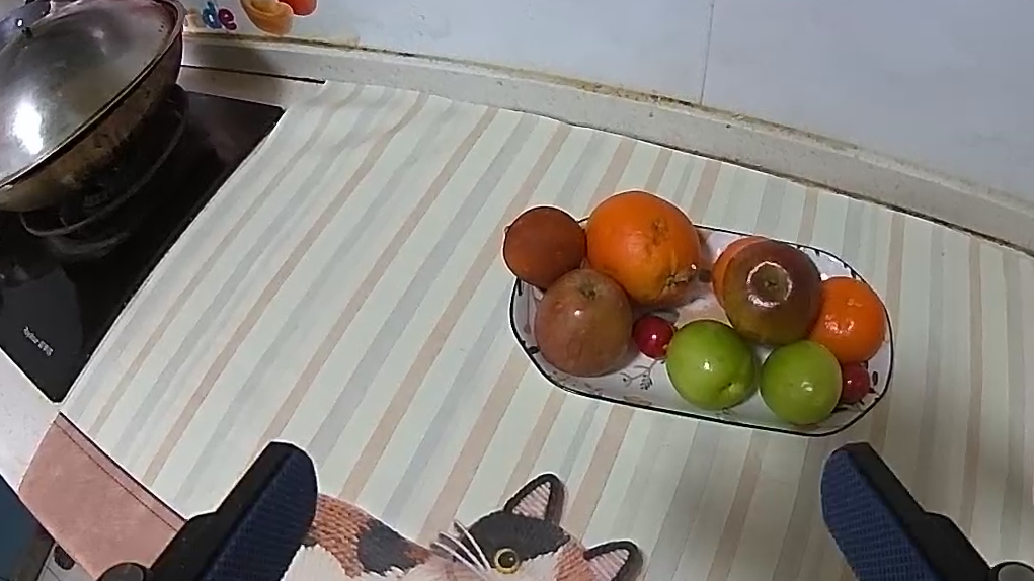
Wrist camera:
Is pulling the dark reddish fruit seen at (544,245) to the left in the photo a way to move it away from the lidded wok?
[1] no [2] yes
[1] no
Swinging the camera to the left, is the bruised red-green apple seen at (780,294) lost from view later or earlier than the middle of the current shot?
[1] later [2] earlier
[2] earlier
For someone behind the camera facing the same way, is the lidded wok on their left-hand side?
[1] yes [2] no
[1] yes
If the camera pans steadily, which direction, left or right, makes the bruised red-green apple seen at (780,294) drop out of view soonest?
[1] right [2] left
[2] left
